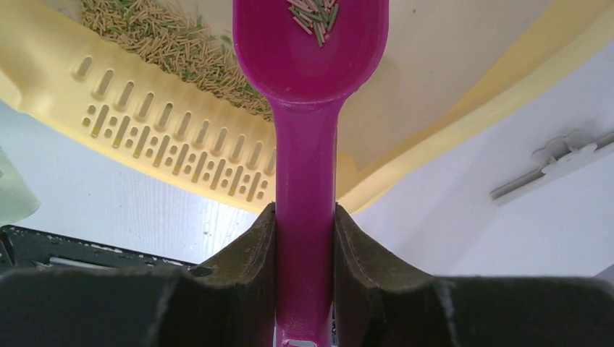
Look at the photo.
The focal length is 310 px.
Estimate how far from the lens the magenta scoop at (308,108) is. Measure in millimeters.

Its depth is about 108 millimeters.

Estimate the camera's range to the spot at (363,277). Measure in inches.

Approximately 2.6 inches.

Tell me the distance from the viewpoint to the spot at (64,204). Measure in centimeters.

That's 36.2 centimeters.

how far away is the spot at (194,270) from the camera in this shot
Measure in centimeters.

Roughly 7.5 centimeters from the viewpoint.

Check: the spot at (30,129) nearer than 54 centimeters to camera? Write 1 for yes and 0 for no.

1

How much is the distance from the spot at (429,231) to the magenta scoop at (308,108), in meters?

Roughly 0.319 meters in a straight line.

